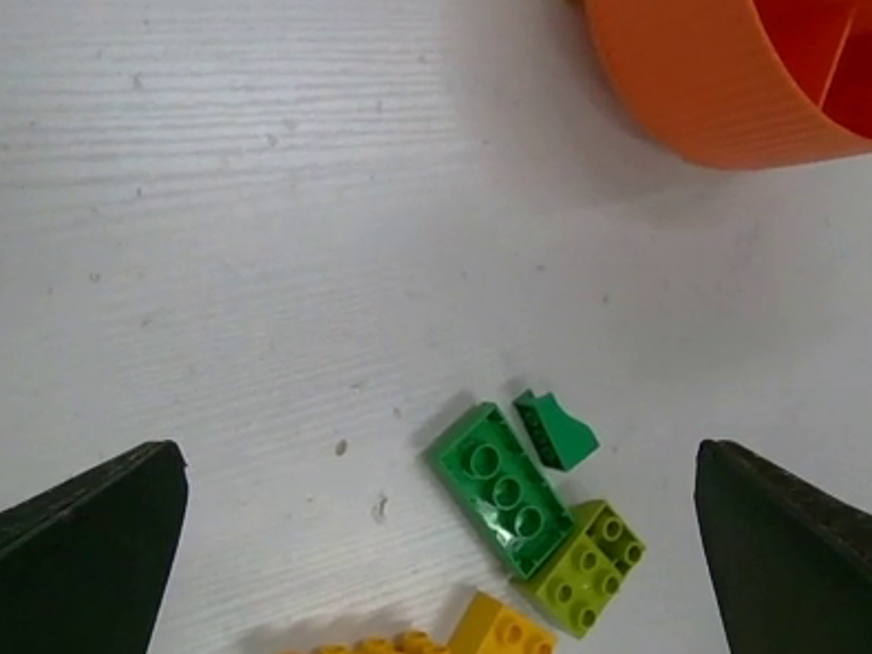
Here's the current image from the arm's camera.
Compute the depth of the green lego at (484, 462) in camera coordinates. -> 0.325 metres.
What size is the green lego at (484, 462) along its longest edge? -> 0.066 metres.
